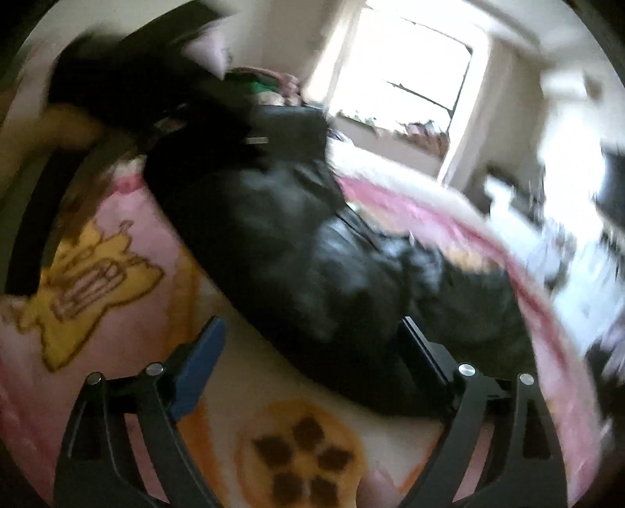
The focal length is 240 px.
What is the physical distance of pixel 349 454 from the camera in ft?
0.411

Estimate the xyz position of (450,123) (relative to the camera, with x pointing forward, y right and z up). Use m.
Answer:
(2.501, 1.897, 1.814)

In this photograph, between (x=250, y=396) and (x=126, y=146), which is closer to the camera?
(x=126, y=146)

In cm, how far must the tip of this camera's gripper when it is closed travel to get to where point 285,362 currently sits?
7.6

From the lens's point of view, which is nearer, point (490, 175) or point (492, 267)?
point (492, 267)

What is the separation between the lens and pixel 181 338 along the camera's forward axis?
16.8 cm

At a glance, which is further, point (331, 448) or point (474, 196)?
point (474, 196)

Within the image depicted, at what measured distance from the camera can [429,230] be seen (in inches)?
21.31

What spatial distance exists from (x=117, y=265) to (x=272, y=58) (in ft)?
10.177

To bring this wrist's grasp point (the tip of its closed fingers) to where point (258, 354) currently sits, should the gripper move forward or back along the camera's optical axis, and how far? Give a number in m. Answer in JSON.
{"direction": "forward", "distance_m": 0.052}

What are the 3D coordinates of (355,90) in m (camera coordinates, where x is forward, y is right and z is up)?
(2.602, 0.592, 2.197)

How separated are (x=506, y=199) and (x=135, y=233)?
2463 mm

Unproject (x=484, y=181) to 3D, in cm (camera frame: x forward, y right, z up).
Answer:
(210.7, 196.4, 85.3)

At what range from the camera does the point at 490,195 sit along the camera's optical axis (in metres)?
1.903

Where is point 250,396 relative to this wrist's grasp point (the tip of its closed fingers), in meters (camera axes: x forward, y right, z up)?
(0.019, -0.045, -0.065)

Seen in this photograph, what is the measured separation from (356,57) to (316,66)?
533 mm

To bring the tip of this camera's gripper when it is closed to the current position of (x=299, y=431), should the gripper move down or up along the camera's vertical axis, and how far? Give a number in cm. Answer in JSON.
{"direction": "down", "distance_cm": 8.5}

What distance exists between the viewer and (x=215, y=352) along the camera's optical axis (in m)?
0.096

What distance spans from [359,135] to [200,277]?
2761 mm

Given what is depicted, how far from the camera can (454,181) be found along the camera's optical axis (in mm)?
2283

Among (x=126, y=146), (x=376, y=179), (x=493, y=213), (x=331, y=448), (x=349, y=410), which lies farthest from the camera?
(x=493, y=213)

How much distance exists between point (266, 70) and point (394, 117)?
1630mm

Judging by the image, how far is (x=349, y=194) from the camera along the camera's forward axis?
0.588 m

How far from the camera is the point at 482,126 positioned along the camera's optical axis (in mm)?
1850

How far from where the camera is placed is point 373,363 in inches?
6.25

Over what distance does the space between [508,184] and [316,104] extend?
2.336m

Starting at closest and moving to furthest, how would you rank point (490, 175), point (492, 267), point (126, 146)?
point (126, 146), point (492, 267), point (490, 175)
